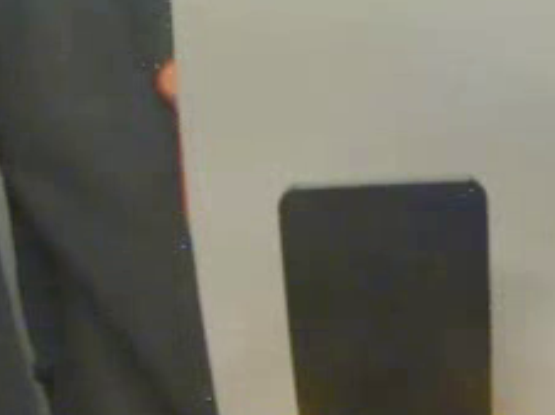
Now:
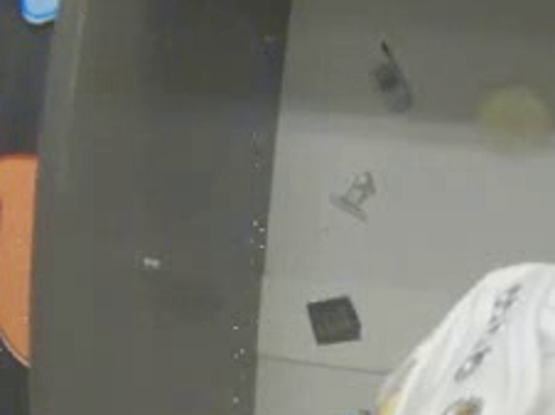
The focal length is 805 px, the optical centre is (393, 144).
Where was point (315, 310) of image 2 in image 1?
hidden
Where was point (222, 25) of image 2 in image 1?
out of view
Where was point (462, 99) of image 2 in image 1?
out of view
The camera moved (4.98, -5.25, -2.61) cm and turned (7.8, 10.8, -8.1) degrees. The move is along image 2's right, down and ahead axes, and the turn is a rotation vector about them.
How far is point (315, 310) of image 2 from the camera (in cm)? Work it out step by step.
Same point in image 1: hidden, so can't triangulate
Depth by eye ≈ 57.5 cm
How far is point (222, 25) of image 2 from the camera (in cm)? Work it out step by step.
Same point in image 1: out of view, so can't triangulate
Depth by eye ≈ 46.7 cm
